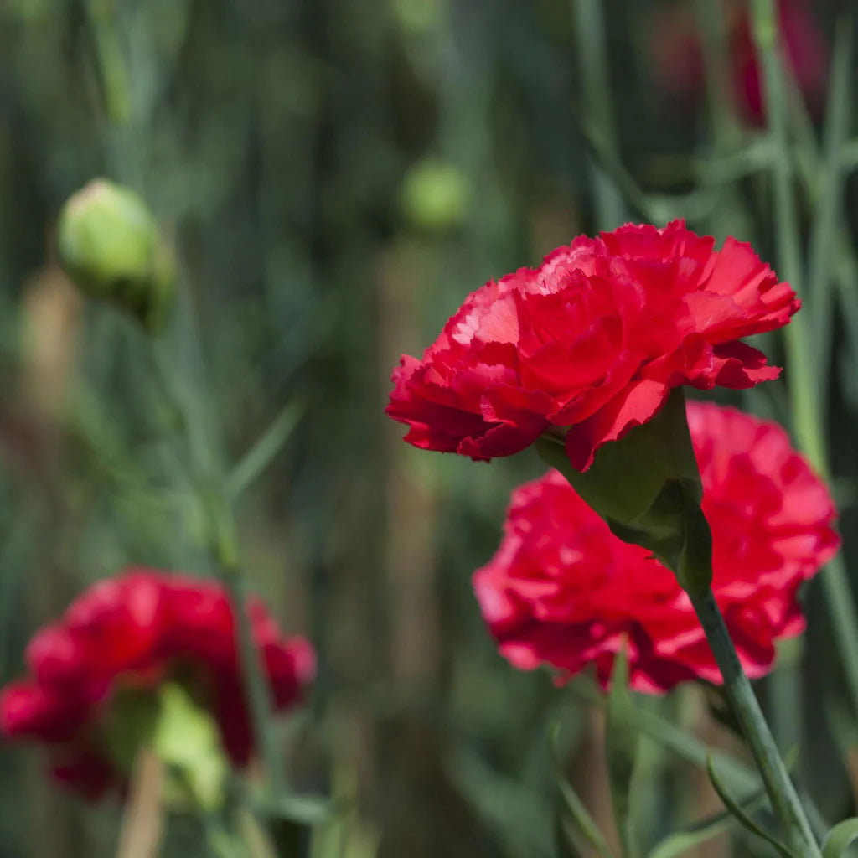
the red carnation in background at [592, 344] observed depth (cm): 26
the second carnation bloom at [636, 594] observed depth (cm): 30
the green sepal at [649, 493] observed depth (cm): 27
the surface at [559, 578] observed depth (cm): 31
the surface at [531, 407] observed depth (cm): 25
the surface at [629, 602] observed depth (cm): 30
